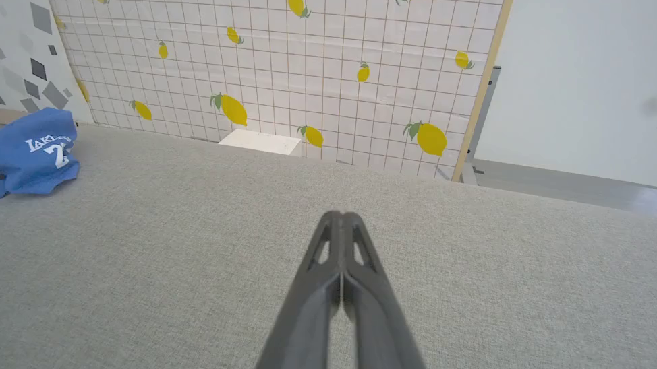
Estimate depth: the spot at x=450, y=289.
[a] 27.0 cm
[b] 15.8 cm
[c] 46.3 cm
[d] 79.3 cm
a
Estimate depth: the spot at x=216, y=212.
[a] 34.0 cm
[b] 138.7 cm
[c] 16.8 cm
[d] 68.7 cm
a
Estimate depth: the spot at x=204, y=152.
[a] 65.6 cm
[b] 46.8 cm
b
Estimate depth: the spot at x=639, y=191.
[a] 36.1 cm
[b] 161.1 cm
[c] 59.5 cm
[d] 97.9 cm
d
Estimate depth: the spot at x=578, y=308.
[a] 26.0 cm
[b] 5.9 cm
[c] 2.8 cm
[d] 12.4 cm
a
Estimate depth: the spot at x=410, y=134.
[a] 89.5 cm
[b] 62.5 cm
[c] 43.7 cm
a
